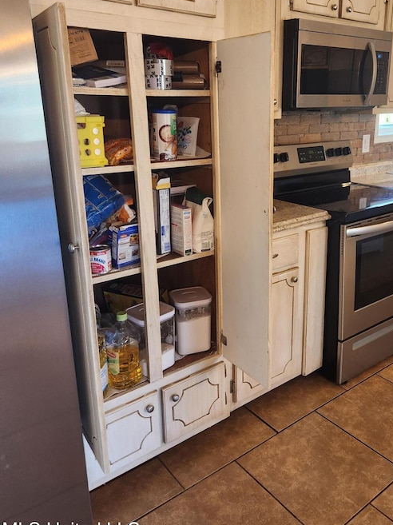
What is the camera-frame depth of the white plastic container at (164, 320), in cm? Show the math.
Edge pixels: (127, 318), (174, 318)
Physical span parallel to the image plane: about 18.8 cm
Span in the image = 174 - 127 = 47 px
Focal length: about 450 px
Distance = focal length * physical span / span in the image = 450 * 18.8 / 47 = 180.0 cm
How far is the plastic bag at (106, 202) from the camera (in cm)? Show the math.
Edge pixels: (85, 176), (90, 237)
Physical span parallel to the image plane: about 21.3 cm
Span in the image = sqrt((90 - 85)^2 + (237 - 176)^2) = 61 px
Distance = focal length * physical span / span in the image = 450 * 21.3 / 61 = 157.1 cm
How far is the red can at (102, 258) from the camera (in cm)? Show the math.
Edge pixels: (100, 244), (100, 275)
Physical span parallel to the image plane: about 10.5 cm
Span in the image = 275 - 244 = 31 px
Distance = focal length * physical span / span in the image = 450 * 10.5 / 31 = 152.4 cm
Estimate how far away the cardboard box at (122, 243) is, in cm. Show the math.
Edge pixels: (123, 225), (123, 267)
Physical span parallel to the image plane: about 15.0 cm
Span in the image = 267 - 225 = 42 px
Distance = focal length * physical span / span in the image = 450 * 15.0 / 42 = 160.7 cm
